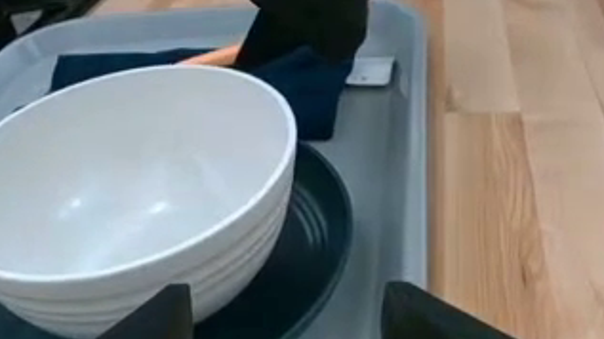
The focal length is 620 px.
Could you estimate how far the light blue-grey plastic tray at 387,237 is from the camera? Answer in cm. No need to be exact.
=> 30cm
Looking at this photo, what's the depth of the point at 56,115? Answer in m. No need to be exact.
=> 0.30m
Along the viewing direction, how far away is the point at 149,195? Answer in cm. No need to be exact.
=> 31cm
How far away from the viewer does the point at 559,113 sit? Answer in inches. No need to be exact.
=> 15in
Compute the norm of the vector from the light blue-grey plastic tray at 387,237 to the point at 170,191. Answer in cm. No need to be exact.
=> 11cm
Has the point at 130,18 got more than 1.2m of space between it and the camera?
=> no
